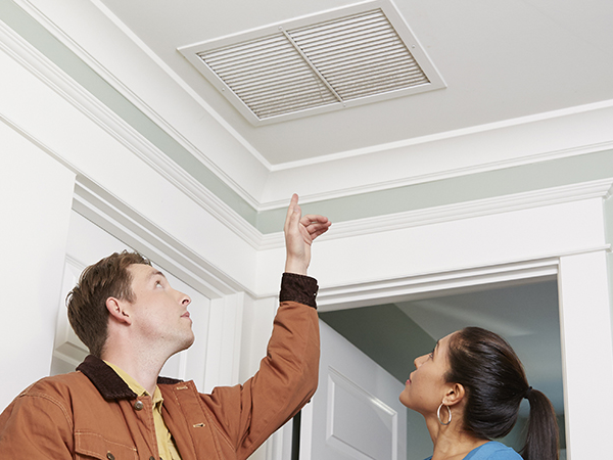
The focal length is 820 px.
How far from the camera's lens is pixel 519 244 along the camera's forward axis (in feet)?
8.28

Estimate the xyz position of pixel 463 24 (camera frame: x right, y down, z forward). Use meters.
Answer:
(0.41, -0.54, 2.18)

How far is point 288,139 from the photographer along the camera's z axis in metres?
2.77

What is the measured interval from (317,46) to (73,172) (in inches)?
29.5

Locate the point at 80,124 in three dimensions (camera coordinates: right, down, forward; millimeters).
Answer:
(-583, -272, 2113)

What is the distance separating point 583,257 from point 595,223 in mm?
110

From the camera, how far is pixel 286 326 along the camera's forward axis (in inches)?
77.4

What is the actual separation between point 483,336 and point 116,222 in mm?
1050

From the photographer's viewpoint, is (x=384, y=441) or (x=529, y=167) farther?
(x=384, y=441)

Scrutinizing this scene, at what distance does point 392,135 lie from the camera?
8.96 ft

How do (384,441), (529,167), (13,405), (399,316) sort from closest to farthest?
(13,405) < (529,167) < (384,441) < (399,316)

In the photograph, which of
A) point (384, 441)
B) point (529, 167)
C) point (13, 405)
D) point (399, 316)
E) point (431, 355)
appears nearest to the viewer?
point (13, 405)

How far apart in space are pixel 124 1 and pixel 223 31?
0.27 meters

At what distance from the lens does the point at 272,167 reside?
2.94 m

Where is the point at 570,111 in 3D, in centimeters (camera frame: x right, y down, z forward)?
(82, -37, 256)

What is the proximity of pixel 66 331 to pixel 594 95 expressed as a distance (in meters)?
1.67

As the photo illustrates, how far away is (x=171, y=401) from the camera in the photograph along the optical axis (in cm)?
186

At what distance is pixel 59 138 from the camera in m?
2.03

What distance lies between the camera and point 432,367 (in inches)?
81.6

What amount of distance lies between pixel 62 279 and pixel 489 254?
1.29 m

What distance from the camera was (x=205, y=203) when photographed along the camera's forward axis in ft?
8.63

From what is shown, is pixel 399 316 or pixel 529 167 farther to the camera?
pixel 399 316
